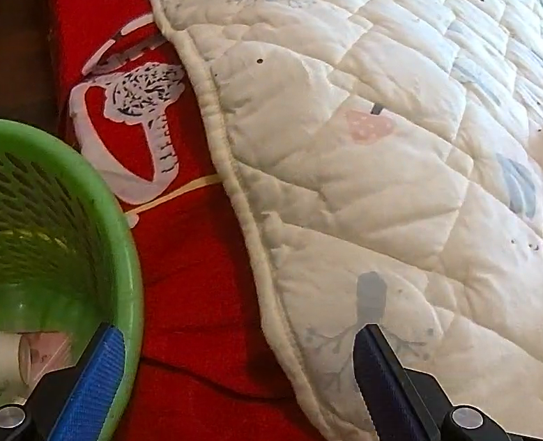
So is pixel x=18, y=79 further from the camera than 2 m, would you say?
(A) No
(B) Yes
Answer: A
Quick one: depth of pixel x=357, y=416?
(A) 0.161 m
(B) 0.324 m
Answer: A
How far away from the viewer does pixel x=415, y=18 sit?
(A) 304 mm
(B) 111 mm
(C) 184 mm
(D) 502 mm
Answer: A
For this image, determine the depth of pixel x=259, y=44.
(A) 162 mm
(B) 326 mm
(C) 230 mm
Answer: C
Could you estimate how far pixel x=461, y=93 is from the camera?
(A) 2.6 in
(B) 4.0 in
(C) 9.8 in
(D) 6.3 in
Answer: C
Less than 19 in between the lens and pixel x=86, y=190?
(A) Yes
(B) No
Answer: A
